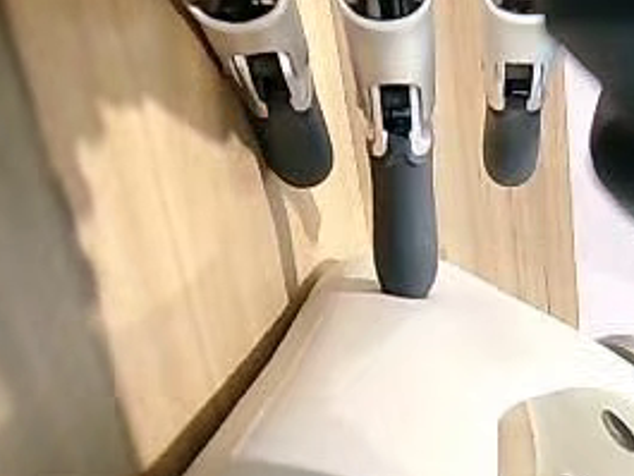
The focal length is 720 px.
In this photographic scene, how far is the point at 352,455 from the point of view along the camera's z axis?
0.067m

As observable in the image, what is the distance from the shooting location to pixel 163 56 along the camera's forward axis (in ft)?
0.338

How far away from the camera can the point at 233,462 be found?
6.8 centimetres

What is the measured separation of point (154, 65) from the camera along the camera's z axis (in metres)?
0.099

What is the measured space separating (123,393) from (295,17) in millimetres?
63

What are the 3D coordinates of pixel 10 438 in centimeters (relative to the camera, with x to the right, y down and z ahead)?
(-2.7, 1.8, 6.8)

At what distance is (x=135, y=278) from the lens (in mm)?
90

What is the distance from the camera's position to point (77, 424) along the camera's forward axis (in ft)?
0.255

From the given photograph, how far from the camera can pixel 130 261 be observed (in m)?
0.089

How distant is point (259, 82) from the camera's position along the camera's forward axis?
0.129 meters

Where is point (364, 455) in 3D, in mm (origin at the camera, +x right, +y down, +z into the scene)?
(5, 21, 67)

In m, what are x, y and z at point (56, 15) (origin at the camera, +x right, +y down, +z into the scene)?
(-0.025, -0.022, 0.080)

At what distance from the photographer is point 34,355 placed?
0.237 feet
